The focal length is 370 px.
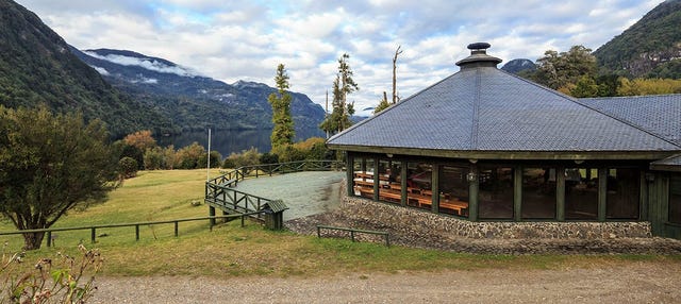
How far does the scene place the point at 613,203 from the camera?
42.3ft

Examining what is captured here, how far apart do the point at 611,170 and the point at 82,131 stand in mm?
22199

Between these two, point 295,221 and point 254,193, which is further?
point 254,193

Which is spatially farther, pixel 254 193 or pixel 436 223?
pixel 254 193

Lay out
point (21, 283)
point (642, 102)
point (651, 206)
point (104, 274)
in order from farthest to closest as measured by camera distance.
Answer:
point (642, 102) → point (651, 206) → point (104, 274) → point (21, 283)

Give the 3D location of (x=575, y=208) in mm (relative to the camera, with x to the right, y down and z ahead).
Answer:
(8185, 1986, 12984)

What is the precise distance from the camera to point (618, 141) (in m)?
12.1

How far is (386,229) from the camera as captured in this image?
14430 millimetres

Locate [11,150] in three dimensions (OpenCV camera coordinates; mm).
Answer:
(-13128, -64, 14836)

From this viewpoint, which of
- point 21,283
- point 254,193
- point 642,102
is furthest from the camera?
point 254,193

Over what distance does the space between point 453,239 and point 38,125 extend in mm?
17292

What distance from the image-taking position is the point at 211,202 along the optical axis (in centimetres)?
1839

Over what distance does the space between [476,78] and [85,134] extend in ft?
61.9

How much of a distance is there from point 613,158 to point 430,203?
6.03m

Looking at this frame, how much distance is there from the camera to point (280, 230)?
14.3 meters

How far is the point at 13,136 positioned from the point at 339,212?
13.6 meters

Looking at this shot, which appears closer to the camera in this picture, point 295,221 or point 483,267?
point 483,267

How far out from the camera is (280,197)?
19.9 meters

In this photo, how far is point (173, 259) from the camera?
11.1 meters

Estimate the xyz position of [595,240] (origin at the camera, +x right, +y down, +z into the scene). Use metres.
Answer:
(8.39, 2.92, 12.25)

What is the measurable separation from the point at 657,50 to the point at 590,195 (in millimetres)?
77032

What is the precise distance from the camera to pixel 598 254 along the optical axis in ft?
36.2

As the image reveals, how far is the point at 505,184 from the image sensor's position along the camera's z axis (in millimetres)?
13000
